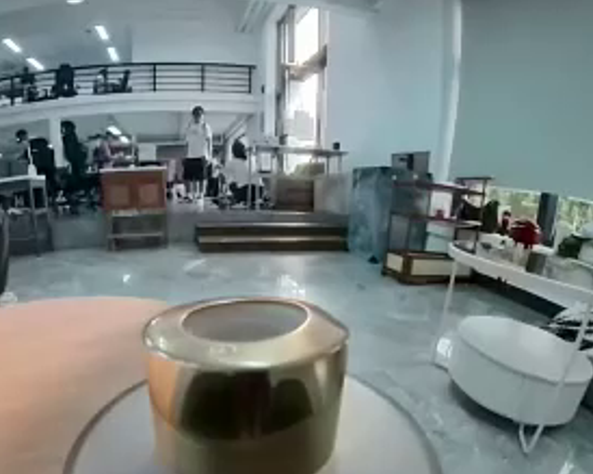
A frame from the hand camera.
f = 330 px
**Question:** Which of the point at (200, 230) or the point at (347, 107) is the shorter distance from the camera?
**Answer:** The point at (200, 230)

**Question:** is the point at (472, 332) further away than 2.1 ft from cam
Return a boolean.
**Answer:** True

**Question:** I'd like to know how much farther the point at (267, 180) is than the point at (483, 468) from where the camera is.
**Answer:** About 12.3 ft

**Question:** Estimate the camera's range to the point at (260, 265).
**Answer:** About 7.8 ft

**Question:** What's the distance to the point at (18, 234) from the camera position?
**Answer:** About 8.0 ft

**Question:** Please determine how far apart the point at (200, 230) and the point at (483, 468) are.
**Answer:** About 9.3 ft

